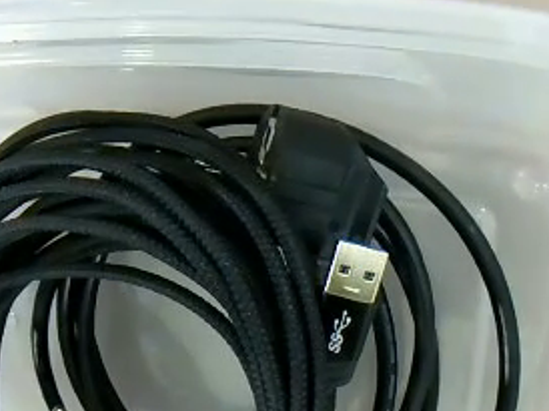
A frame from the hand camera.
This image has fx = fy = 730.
[request] What is the depth value of the silver USB plug at pixel (357, 281)?
1: 0.18 m
2: 0.04 m
3: 0.09 m
4: 0.38 m
[reply] 1
[request] farther from camera: point (41, 129) or point (247, 103)?
1: point (247, 103)
2: point (41, 129)
[reply] 1
[request] How far back from the lens is point (199, 393)?
1: 0.40 m
2: 0.59 m
3: 0.90 m
4: 0.26 m
[reply] 4
[request] Which is further off, point (251, 229) or point (533, 363)?
1: point (533, 363)
2: point (251, 229)
[reply] 1
[request] Guess how far point (373, 155) is from the lens.
1: 0.35 m
2: 0.22 m
[reply] 2
